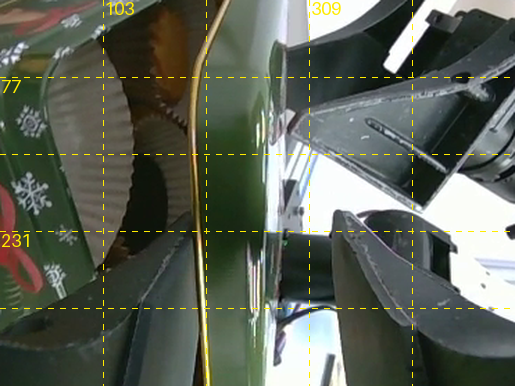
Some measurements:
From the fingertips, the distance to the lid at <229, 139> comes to 4 cm.
